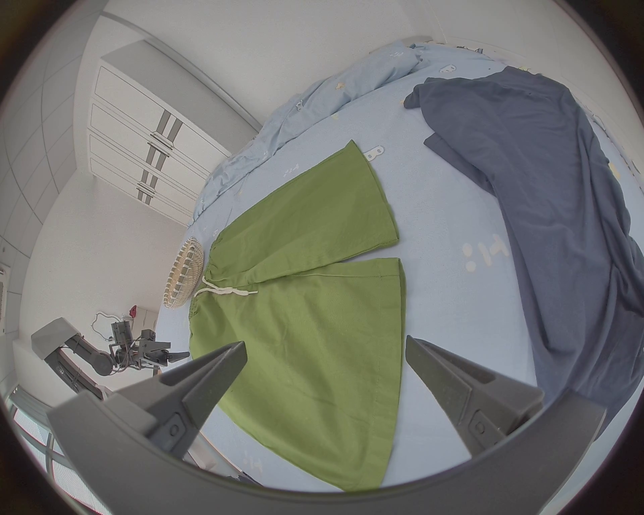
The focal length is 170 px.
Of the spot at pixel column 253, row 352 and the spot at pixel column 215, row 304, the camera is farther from the spot at pixel column 215, row 304.
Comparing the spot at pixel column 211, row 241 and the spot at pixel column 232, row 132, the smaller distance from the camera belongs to the spot at pixel column 211, row 241.
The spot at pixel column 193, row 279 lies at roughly 47 centimeters from the camera.
